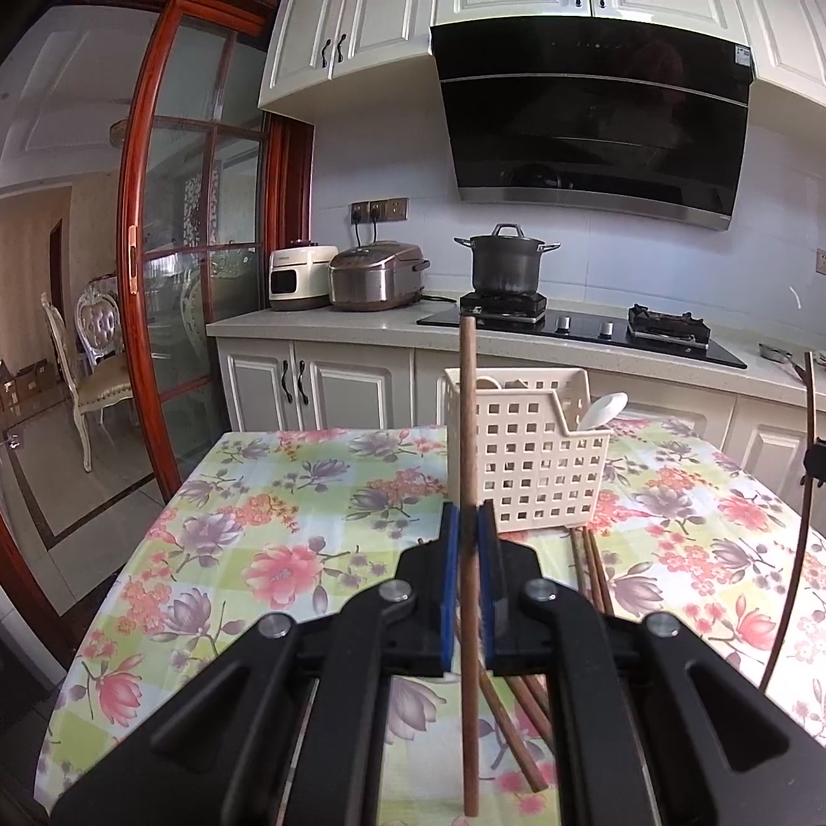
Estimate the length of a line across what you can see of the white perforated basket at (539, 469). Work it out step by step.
Physical span: about 16.2 cm
Opposite edges: (543, 368), (545, 527)
Span in the image = sqrt((545 - 543)^2 + (527 - 368)^2) = 159 px
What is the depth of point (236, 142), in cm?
107.3
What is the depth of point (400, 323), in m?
0.945
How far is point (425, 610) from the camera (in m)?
0.072
